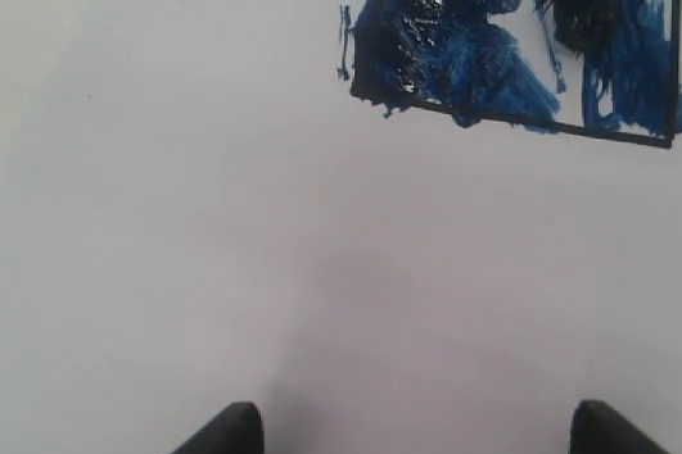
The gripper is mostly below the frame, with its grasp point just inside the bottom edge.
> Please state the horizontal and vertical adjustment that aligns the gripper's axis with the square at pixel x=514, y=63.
0.026 m to the right; 0.067 m up
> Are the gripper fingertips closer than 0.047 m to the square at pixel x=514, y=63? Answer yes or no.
no
